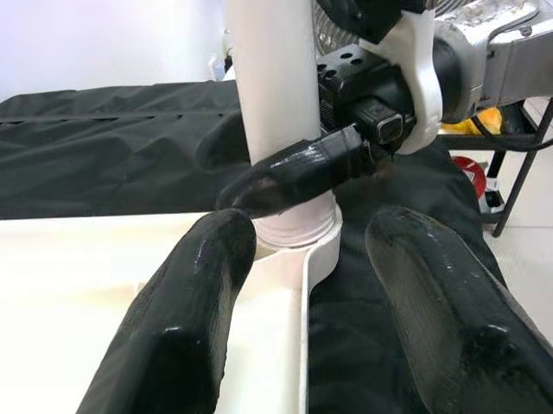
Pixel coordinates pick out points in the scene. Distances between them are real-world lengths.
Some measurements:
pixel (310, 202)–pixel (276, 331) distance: 6.9 cm
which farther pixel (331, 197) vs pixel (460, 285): pixel (331, 197)
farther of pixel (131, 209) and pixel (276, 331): pixel (131, 209)
